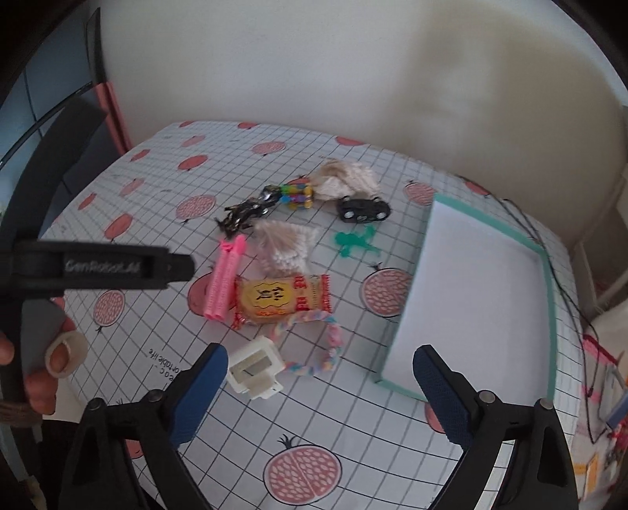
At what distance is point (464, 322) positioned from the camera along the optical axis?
253 millimetres

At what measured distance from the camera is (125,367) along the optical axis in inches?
8.36

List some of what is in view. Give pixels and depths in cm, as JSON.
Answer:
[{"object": "snack packet", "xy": [281, 300], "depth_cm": 24.6}]

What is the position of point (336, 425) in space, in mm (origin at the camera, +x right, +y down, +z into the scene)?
(19, 146, 201)

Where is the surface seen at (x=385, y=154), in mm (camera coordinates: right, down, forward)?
(149, -263, 469)

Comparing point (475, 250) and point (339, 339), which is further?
point (475, 250)

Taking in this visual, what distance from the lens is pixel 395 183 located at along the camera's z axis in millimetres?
408

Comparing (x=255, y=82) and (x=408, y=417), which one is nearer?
(x=408, y=417)

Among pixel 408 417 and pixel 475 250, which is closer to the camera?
pixel 408 417

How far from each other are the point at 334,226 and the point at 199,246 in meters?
0.20

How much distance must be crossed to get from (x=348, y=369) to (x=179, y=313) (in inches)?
8.21

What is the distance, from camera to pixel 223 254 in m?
0.28

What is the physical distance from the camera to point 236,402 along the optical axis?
20.9 centimetres

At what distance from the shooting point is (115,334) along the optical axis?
23.3 cm

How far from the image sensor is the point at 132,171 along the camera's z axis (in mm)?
455

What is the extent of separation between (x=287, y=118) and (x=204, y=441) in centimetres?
68.1

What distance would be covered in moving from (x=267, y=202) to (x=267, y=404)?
0.26 meters

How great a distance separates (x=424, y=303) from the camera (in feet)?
0.88
